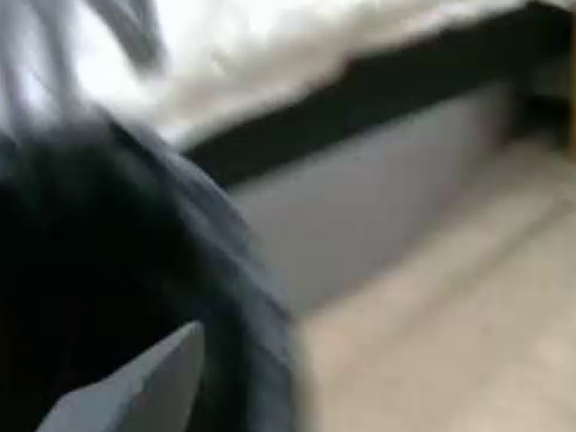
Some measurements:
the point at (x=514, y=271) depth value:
97 cm
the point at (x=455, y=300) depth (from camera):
92 cm
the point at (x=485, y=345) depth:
80 cm
